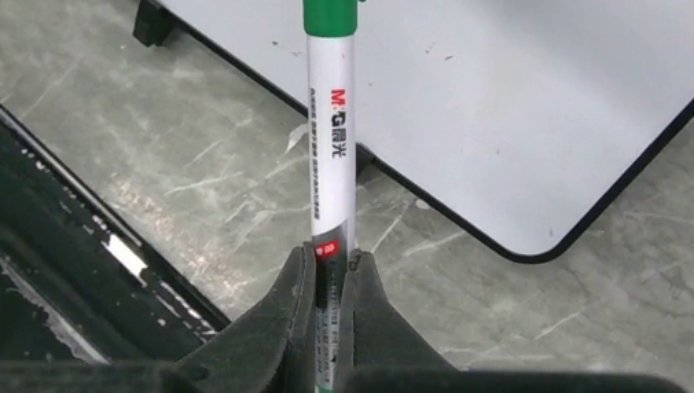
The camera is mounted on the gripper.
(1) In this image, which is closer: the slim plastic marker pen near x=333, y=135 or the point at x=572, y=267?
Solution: slim plastic marker pen near x=333, y=135
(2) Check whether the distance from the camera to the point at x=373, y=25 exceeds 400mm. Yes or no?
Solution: No.
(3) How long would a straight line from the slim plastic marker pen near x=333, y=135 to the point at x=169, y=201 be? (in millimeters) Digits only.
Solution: 274
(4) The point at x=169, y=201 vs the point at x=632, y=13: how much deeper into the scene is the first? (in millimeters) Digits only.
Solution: 128
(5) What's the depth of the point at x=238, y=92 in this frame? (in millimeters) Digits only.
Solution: 375
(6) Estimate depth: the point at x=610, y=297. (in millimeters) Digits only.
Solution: 356
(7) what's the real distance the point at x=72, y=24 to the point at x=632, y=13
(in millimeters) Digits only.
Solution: 330
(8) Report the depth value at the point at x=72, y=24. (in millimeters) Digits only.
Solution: 384
